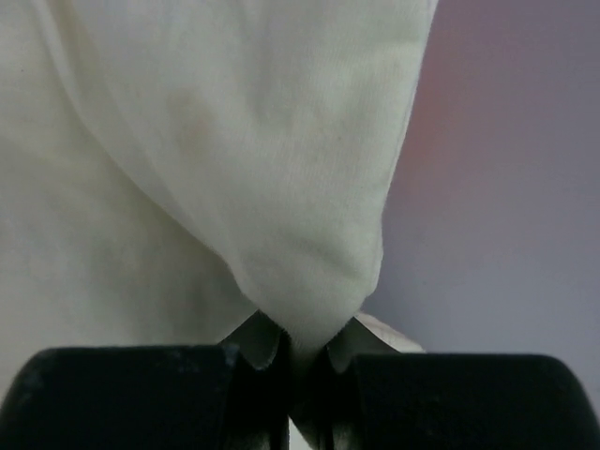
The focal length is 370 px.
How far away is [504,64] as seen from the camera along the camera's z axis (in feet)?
0.53

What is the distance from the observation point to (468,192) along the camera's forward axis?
0.22 m

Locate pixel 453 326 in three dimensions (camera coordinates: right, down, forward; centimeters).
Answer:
(12.1, 8.0, 30.5)

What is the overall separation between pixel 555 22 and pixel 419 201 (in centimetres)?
12.3

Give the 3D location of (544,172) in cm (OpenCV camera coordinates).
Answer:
(11.7, -2.9, 18.0)

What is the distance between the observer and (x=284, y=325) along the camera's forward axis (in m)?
0.09

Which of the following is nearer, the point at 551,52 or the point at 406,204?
the point at 551,52

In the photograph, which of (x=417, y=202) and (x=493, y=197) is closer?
(x=493, y=197)

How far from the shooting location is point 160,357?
3.5cm

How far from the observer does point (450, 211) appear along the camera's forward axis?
0.23 metres

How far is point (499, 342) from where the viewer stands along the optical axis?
279 mm

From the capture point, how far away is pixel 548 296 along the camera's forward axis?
0.22 meters

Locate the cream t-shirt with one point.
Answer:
[281,187]

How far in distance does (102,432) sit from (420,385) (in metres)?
0.03

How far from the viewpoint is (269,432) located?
0.195ft

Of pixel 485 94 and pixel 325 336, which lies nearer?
pixel 325 336

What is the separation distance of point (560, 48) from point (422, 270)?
0.577ft

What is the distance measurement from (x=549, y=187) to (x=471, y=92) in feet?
0.20
